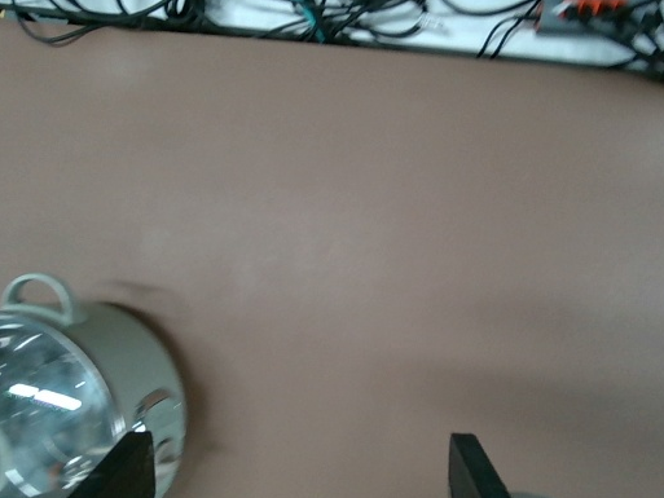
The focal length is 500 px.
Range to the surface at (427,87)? 0.531 metres
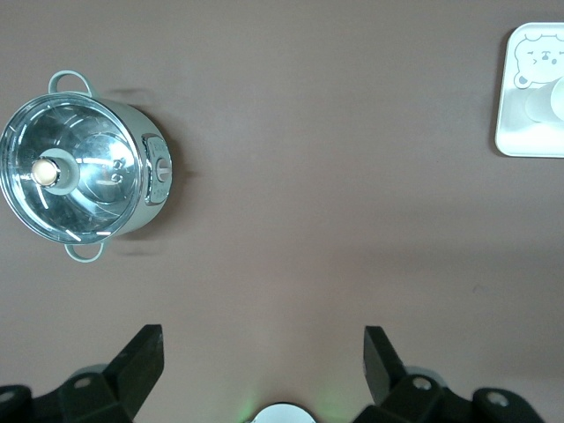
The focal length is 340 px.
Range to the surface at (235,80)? 0.627 metres
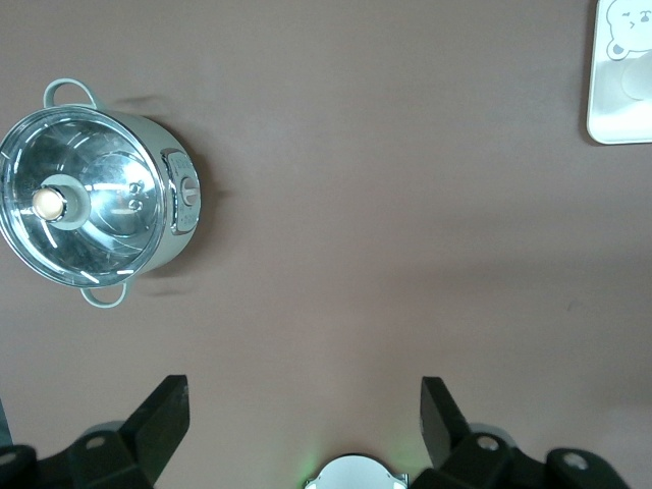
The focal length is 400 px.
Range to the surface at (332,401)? 0.696 metres
